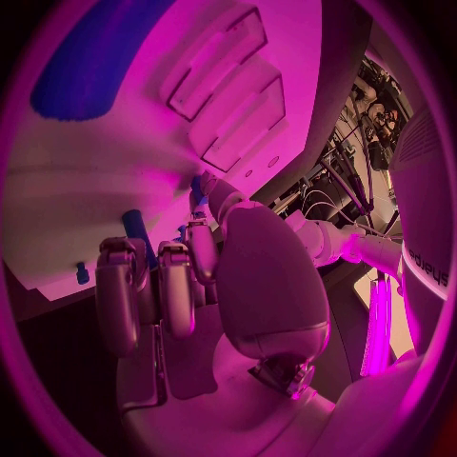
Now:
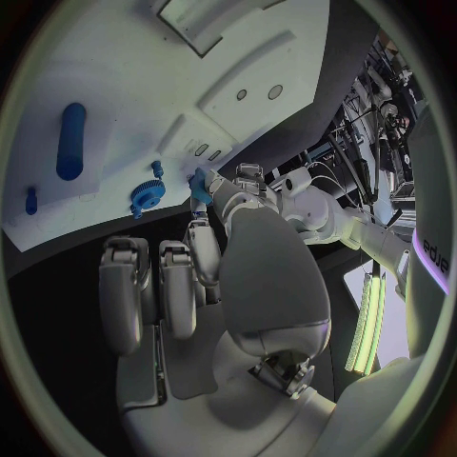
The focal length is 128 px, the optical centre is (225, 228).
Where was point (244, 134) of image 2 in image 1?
[249, 193]
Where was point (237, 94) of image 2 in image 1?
[245, 174]
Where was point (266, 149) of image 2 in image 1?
[266, 192]
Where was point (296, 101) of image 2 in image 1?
[290, 156]
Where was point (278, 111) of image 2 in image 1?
[276, 169]
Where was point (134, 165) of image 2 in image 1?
[165, 231]
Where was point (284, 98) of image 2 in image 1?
[280, 161]
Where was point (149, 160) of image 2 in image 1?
[177, 226]
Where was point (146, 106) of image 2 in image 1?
[180, 196]
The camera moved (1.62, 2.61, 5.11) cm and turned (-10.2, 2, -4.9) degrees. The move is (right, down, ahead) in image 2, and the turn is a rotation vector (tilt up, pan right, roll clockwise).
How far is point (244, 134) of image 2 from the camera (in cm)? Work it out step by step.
In image 1: (249, 193)
Lens distortion: too large to triangulate
Depth ≈ 18.5 cm
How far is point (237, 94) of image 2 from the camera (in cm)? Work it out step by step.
In image 1: (245, 174)
Lens distortion: too large to triangulate
Depth ≈ 10.6 cm
